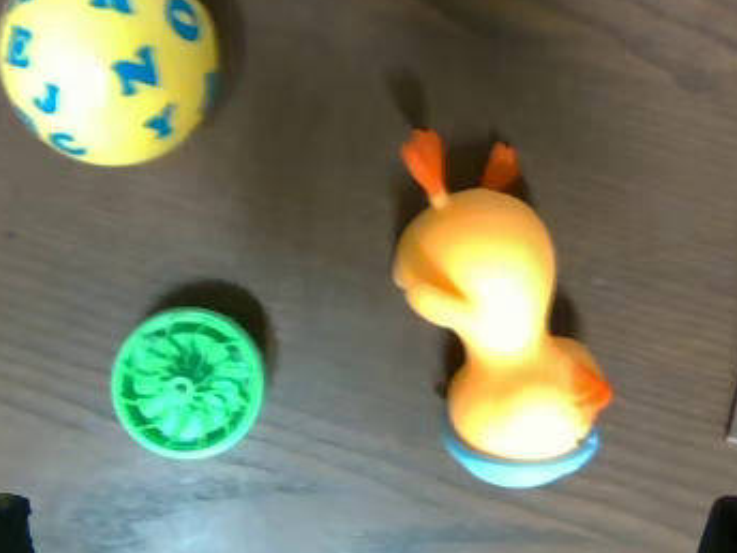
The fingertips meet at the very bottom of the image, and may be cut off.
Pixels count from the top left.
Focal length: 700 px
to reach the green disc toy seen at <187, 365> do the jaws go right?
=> No
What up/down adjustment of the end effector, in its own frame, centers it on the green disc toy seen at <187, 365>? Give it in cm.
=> 5.5 centimetres down
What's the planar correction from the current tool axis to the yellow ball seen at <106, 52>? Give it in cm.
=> 6.9 centimetres left, then 4.6 centimetres up
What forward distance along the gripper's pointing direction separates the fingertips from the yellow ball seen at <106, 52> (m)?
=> 0.132 metres
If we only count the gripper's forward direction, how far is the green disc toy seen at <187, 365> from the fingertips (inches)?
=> 5.1 inches
